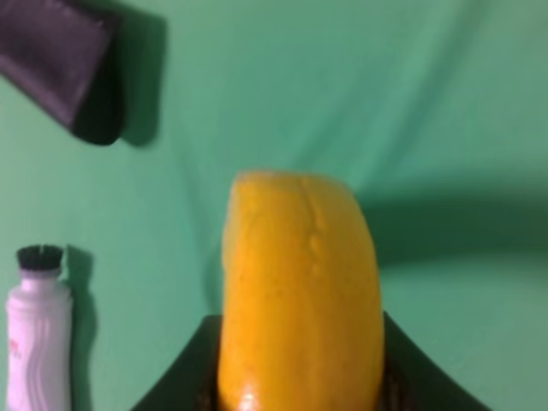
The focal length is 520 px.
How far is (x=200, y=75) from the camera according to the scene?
0.931 feet

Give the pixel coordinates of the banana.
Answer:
(299, 292)

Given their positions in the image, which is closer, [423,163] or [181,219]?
[423,163]

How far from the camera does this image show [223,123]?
27.7cm

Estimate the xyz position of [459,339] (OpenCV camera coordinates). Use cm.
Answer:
(7.5, 5.4, 21.5)

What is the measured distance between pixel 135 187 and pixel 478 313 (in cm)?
20.4

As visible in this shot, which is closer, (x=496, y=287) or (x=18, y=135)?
(x=496, y=287)

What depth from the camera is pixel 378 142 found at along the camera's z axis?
22.9 centimetres

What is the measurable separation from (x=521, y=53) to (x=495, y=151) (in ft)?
0.122

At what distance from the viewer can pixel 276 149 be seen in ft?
0.851

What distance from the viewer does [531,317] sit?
199 millimetres

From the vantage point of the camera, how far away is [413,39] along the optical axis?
0.218 meters

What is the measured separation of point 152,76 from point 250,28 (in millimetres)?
72

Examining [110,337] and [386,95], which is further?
[110,337]

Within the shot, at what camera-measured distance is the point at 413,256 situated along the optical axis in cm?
22.4

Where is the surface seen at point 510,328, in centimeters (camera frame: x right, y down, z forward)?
(9.1, 4.7, 20.4)

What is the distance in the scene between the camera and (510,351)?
0.670 feet

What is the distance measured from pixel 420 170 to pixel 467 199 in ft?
0.073
